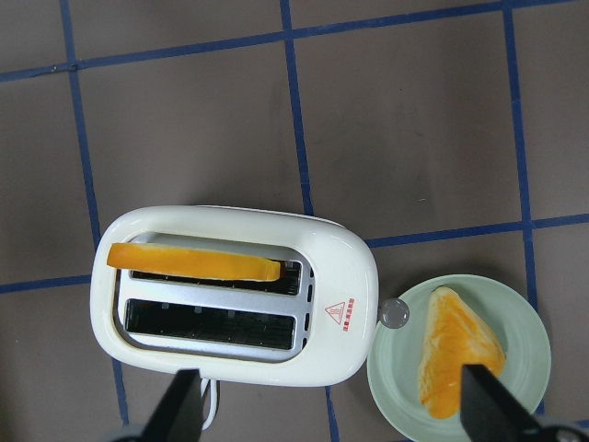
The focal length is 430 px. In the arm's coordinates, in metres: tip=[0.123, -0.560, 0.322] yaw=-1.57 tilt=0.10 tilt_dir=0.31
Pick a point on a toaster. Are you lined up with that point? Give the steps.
Toaster: pixel (299, 329)
Going straight down, the gripper lands at: (320, 294)
Error right in the picture ≈ -0.016 m
Error up in the picture ≈ -0.027 m
Picture right, in the arm's axes = (cos(yaw), sin(yaw)) = (cos(-1.57), sin(-1.57)) = (0.001, -1.000)
Picture up, in the arm's axes = (-sin(yaw), cos(yaw)) = (1.000, 0.001)
Move = error right * picture right + error up * picture up = -0.016 * (0.001, -1.000) + (-0.027) * (1.000, 0.001) = (-0.027, 0.016) m
Target = tip + move = (0.123, -0.560) + (-0.027, 0.016) = (0.096, -0.544) m
Distance to move = sqrt((-0.027)^2 + 0.016^2) = 0.031 m
Lined up (within 0.02 m)? 0.031 >= 0.02, so no
